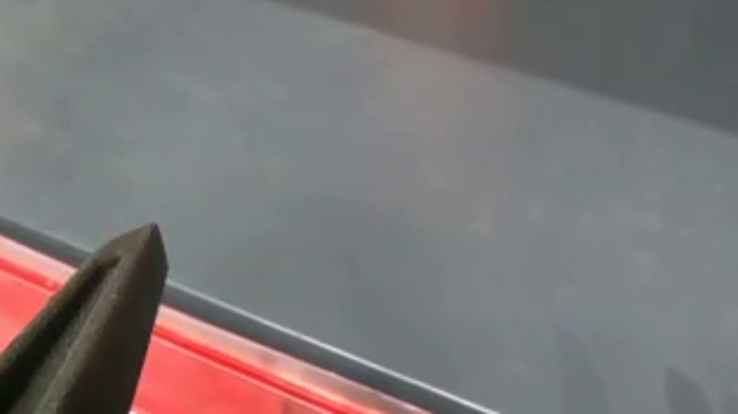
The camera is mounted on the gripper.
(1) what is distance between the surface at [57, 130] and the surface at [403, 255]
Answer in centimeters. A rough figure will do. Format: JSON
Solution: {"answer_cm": 14}
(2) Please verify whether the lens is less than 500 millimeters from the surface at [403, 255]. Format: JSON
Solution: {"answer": true}
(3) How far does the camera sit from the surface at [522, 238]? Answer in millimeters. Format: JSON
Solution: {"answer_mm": 248}
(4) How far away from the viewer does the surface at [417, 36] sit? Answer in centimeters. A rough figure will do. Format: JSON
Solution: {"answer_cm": 31}
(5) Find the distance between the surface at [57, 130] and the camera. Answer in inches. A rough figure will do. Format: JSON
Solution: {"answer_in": 11}
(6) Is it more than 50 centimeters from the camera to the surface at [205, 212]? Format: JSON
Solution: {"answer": false}
